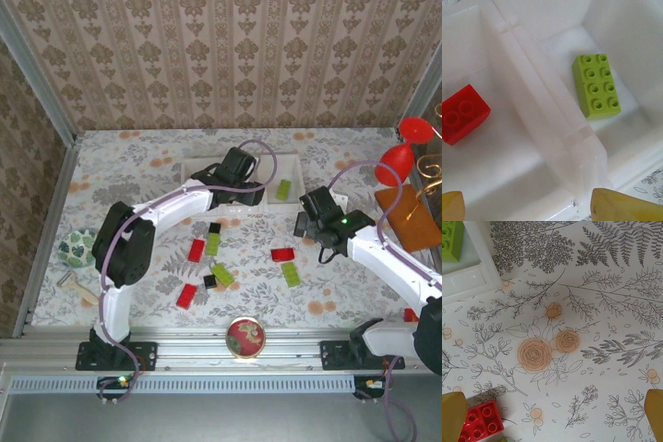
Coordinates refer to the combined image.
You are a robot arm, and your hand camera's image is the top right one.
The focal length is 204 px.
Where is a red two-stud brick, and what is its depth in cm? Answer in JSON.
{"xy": [458, 113], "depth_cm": 17.7}
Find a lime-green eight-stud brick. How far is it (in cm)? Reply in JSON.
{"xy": [596, 85], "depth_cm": 19.4}
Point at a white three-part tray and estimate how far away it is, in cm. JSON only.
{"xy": [532, 109], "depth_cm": 14.7}
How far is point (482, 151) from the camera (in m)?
0.19
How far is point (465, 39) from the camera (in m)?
0.17
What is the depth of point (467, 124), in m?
0.18
